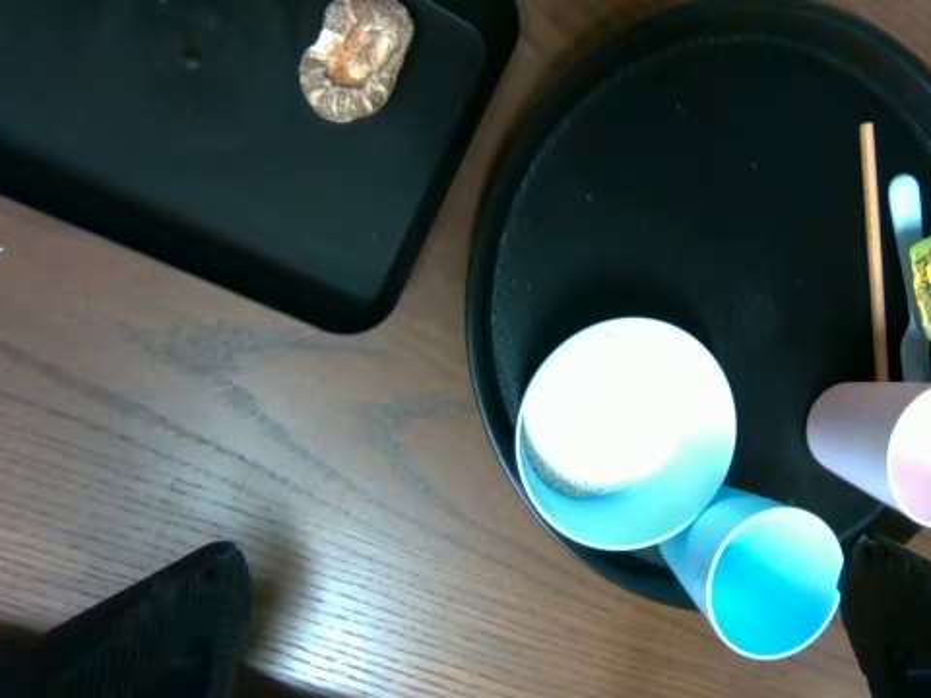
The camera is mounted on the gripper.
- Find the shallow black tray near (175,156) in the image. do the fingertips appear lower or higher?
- Lower.
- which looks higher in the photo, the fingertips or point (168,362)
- Point (168,362).
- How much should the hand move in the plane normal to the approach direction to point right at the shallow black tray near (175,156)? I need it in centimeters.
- 17.9 centimeters left / 2.4 centimeters up.
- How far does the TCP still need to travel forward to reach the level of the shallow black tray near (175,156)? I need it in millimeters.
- 240 millimeters.
